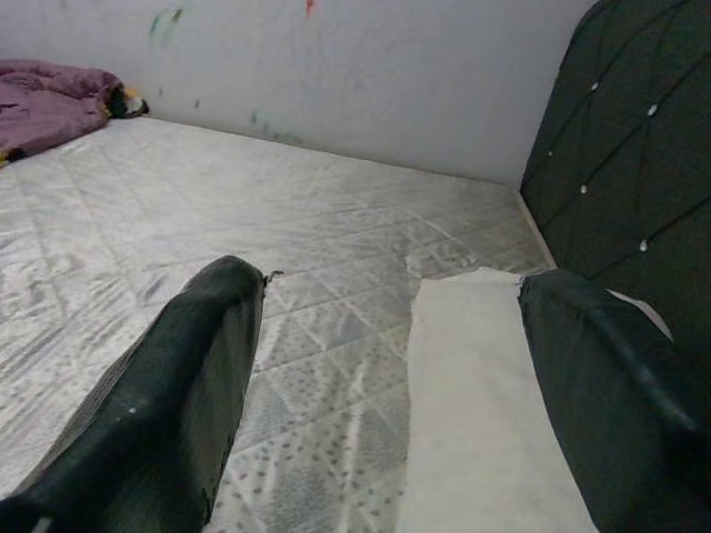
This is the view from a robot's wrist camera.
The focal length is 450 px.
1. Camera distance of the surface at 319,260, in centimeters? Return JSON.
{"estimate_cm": 86.8}
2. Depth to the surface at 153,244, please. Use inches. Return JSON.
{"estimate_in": 32.5}
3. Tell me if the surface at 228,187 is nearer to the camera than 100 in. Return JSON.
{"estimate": true}
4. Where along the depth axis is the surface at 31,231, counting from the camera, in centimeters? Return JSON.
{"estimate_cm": 80.9}
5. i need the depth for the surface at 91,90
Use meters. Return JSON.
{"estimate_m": 1.317}
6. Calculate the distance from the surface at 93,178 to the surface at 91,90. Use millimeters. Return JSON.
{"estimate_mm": 470}
